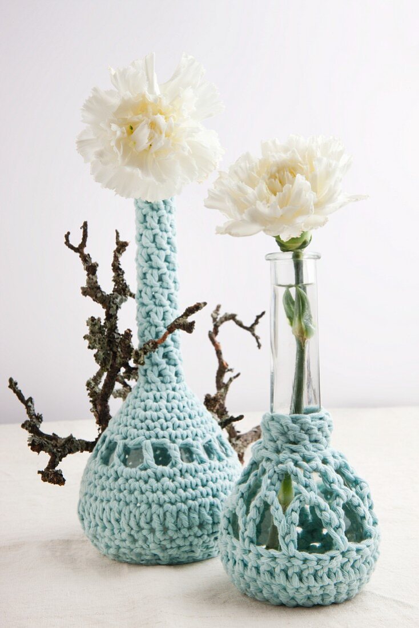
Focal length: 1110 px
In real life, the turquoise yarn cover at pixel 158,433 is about 190 millimeters long.
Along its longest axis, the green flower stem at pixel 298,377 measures 148 millimeters.
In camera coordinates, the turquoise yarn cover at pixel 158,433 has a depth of 580 millimeters.
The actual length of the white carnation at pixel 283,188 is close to 68 millimeters.
